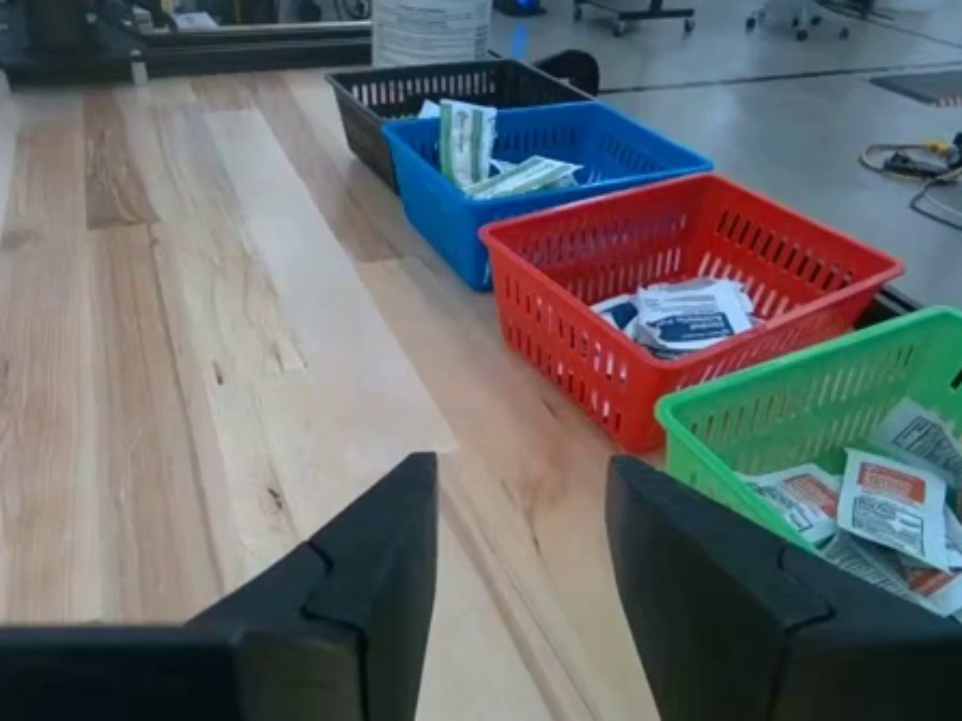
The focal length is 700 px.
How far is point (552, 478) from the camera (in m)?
0.264
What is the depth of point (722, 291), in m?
0.336
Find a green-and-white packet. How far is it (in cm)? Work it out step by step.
Location: (468, 121)
Endpoints: (439, 142), (492, 147)
Apparent size = √((492 − 439)² + (147 − 142)²) = 53 px
Physical size ≈ 3.2 cm
Distance from the camera = focal length × physical size ÷ apparent size = 700 × 3.2 ÷ 53 = 42.3 cm
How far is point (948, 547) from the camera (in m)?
0.234
